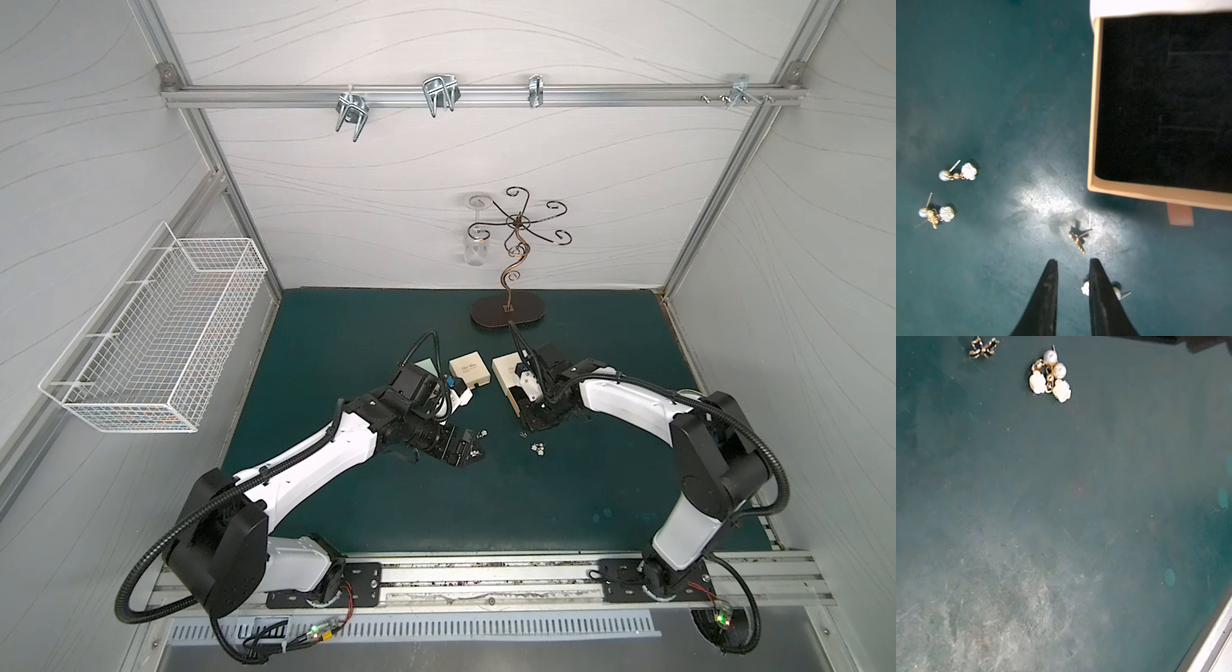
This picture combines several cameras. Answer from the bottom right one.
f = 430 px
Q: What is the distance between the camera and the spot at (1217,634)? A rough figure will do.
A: Around 33 cm.
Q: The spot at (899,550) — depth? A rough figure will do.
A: Around 19 cm.
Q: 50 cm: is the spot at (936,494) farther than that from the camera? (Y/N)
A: N.
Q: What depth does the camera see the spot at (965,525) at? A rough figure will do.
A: Around 21 cm.
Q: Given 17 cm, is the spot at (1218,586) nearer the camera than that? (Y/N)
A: N.
